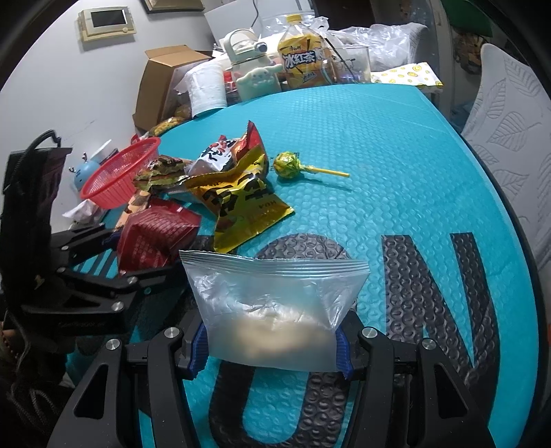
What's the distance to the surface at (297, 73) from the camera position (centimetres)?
33.9

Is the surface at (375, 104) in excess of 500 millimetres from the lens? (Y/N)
N

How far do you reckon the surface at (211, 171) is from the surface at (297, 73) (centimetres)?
32.0

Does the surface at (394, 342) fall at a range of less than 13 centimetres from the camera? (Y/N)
Y

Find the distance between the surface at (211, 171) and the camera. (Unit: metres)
0.197

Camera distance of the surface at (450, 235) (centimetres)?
12.1

